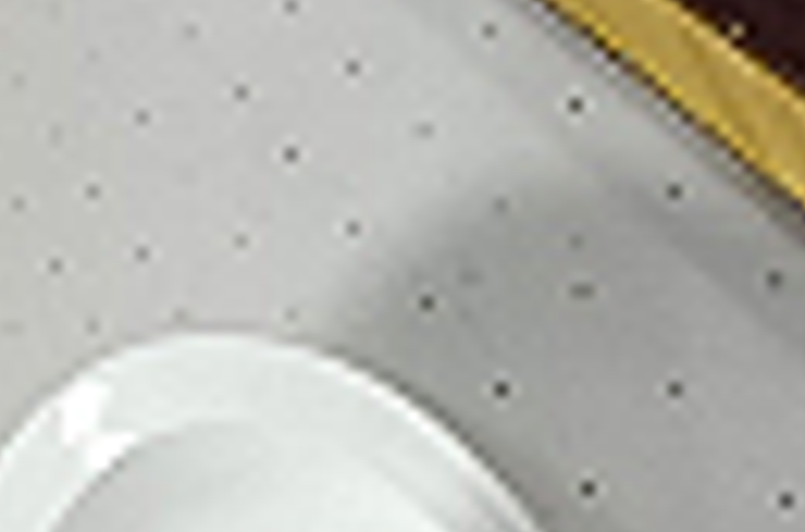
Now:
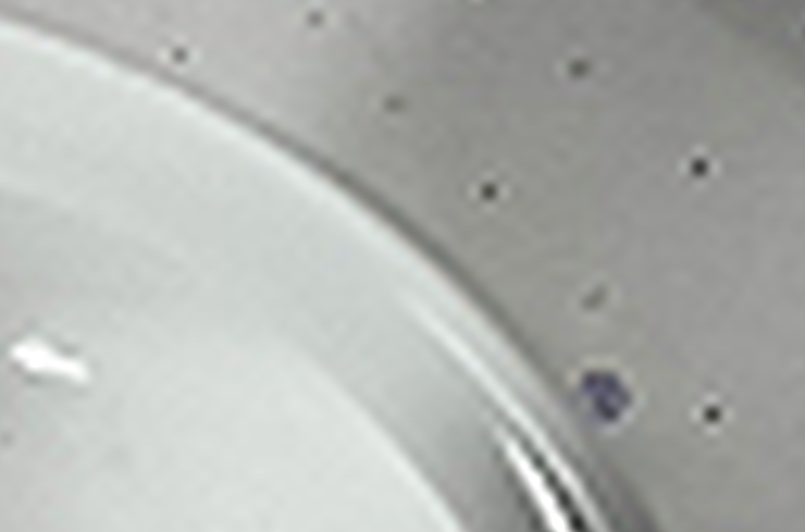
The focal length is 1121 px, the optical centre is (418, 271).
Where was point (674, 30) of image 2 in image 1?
[770, 373]
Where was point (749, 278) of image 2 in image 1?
out of view
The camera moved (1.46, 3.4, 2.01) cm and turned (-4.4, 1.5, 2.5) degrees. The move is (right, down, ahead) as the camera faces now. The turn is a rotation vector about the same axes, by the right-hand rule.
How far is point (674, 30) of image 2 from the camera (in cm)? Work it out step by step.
Match in image 1: (770, 373)
Lens distortion: small
With the camera's turn undone = (770, 373) rotated by (4.4, -1.5, -2.5) degrees = (739, 272)
Disparity in y = 272 - 30 = 242 px
Pixels from centre = 272 - 271 = 1 px
Depth = (focal length * move down - pixels from centre * move ahead) / disparity = (1121 * 3.4 - 1 * 2.01) / 242 = (3811.4 - 2.01) / 242 = 3809.39 / 242 = 15.7 cm
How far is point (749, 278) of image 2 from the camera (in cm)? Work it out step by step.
Match in image 1: out of view, so can't triangulate
Depth by eye ~ 15.2 cm
